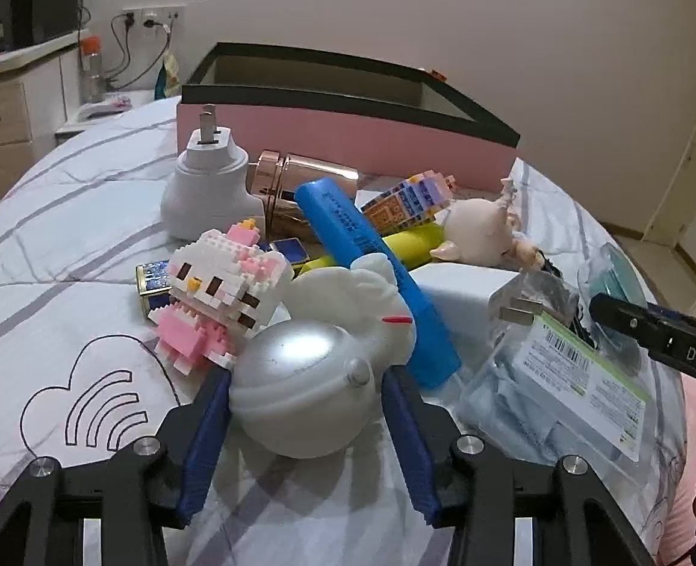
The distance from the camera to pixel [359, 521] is 9.9 centimetres.
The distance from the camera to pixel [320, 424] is 9.3 centimetres.
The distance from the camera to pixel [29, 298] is 12.1 centimetres.
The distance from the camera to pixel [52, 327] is 11.6 centimetres.
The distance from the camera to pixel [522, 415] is 12.1 centimetres.
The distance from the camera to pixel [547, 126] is 163.0 centimetres.
